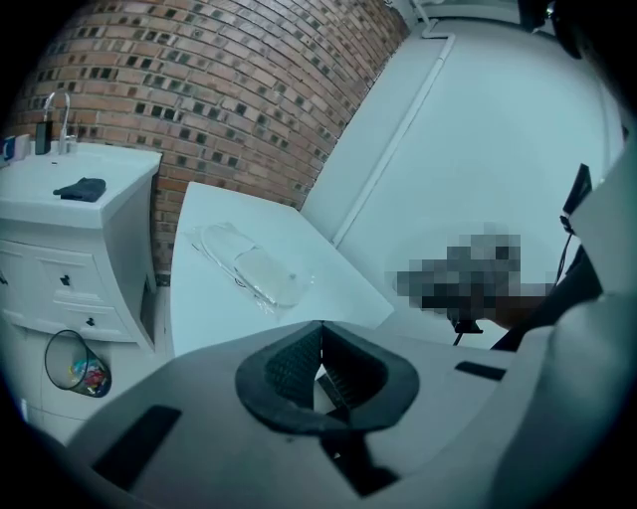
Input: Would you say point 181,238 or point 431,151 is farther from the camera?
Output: Comparing point 181,238 with point 431,151, the object at greater depth is point 431,151.
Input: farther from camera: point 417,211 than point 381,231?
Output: nope
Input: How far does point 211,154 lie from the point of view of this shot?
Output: Point 211,154 is at a depth of 52.8 cm.
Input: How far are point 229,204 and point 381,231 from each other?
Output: Between point 229,204 and point 381,231, the distance is 64.1 cm.
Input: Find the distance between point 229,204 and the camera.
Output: The estimated depth of point 229,204 from the camera is 52.7 cm.
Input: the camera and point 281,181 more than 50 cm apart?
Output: yep
